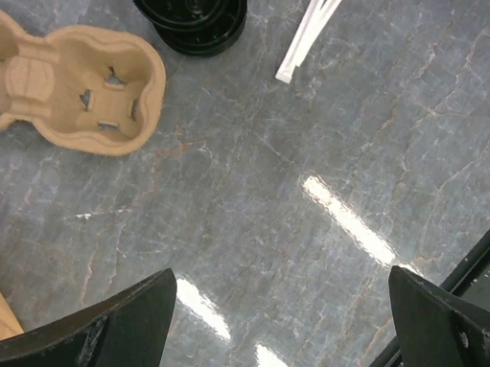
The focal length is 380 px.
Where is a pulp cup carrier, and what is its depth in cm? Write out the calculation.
Location: (64, 86)
Opposite edges: (53, 142), (72, 26)
Size in pixels = √((72 − 53)² + (142 − 26)²) = 118 px
Real size ≈ 9.9 cm
Depth = focal length × real size ÷ size in pixels = 380 × 9.9 ÷ 118 = 31.9 cm
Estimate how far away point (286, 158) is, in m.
0.383
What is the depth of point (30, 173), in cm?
34.9
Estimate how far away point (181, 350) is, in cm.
37.3
